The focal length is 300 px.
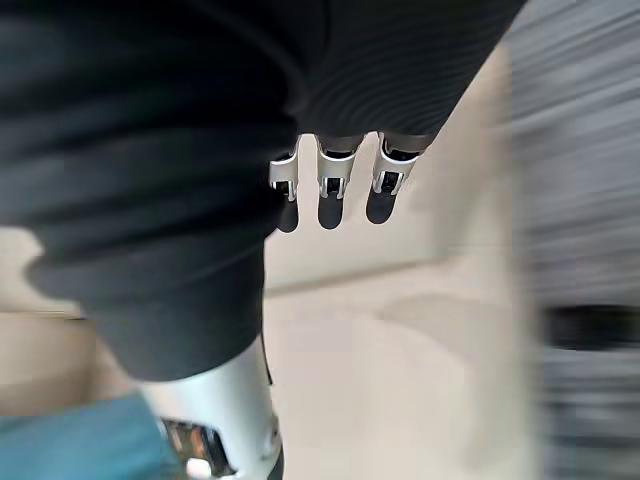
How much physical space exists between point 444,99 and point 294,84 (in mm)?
40

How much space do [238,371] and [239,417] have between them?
11 millimetres

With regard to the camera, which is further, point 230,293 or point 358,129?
point 358,129

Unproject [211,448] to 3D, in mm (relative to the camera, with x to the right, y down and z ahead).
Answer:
(-21, 42, 64)

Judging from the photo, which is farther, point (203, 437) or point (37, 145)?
point (203, 437)

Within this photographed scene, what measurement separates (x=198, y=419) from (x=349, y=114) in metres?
0.074

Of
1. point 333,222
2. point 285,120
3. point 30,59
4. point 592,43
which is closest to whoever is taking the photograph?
point 30,59

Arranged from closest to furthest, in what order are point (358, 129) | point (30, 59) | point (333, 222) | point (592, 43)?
1. point (30, 59)
2. point (358, 129)
3. point (333, 222)
4. point (592, 43)

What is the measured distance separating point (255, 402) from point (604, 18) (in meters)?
0.753

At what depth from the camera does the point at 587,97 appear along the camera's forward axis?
1.565 feet

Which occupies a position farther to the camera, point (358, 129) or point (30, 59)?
point (358, 129)

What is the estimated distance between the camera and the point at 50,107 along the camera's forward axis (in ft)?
0.117

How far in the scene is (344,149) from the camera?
0.401ft

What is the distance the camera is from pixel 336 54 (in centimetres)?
5.5

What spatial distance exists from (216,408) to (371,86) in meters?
0.074

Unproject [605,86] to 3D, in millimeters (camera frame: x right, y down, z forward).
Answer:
(462, -259, 464)

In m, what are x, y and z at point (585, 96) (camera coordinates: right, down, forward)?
(0.441, -0.249, 0.479)

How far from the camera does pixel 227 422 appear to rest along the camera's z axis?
0.063 meters

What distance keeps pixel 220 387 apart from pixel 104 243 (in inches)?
1.37

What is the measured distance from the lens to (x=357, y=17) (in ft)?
0.167

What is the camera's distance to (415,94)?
0.224 feet

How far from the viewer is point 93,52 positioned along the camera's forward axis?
0.034 m

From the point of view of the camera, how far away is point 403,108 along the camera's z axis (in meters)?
0.072
